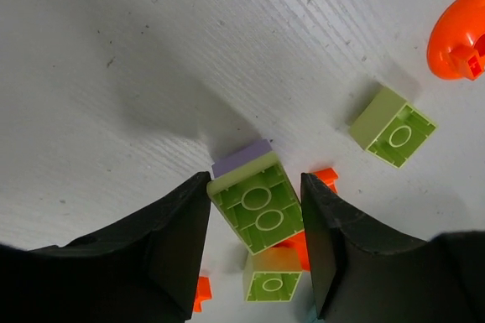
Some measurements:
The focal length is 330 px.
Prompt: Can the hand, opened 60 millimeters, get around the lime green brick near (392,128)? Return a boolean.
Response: True

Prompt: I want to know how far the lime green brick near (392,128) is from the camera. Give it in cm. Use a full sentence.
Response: The depth of the lime green brick near (392,128) is 16.7 centimeters.

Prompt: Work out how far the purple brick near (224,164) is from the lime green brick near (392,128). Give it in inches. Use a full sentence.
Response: The direct distance between the purple brick near (224,164) and the lime green brick near (392,128) works out to 3.4 inches.

